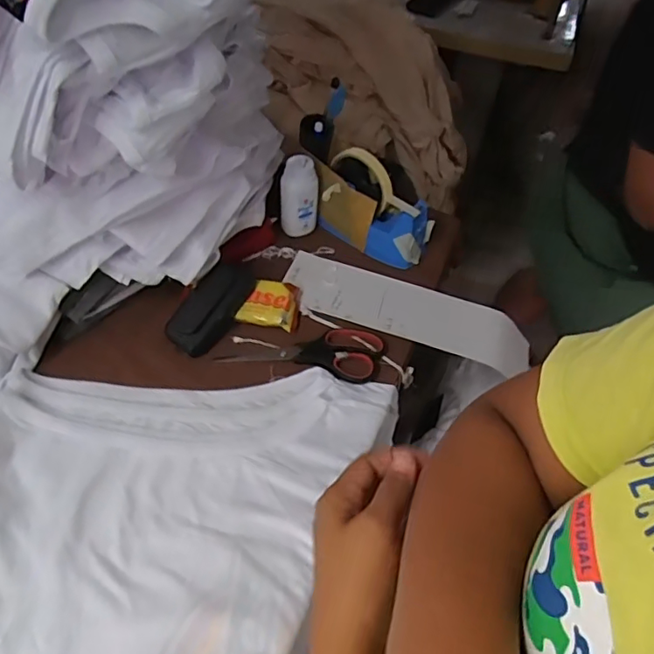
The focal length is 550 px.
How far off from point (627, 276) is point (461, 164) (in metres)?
0.316

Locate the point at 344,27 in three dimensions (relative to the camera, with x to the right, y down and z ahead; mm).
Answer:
(25, -416, 763)

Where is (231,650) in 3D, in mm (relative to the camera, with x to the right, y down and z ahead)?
(-73, 248, 421)

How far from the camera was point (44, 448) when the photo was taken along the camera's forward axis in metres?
0.502

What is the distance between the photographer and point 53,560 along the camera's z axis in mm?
448

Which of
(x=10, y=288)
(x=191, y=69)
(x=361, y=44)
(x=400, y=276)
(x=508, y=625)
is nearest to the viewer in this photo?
(x=508, y=625)

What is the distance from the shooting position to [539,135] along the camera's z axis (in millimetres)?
1669

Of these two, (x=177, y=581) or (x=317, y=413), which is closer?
(x=177, y=581)

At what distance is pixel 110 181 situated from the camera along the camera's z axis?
0.499 meters

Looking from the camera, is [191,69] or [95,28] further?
[191,69]

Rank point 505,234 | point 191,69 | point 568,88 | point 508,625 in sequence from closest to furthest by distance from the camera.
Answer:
point 508,625, point 191,69, point 568,88, point 505,234

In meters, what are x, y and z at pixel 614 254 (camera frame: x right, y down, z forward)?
(0.450, -0.113, 0.861)

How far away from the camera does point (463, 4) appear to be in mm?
1241

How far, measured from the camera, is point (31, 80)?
1.270ft

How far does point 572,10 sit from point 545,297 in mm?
882

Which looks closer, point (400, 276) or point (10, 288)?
point (10, 288)

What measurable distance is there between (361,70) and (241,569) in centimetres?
64.4

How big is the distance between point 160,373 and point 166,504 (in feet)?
0.444

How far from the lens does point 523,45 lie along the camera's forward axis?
3.979 feet

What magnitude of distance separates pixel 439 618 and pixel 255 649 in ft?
0.913

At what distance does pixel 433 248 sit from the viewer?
0.696 metres

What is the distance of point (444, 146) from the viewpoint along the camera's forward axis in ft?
2.853

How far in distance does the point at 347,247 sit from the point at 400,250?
0.070 meters
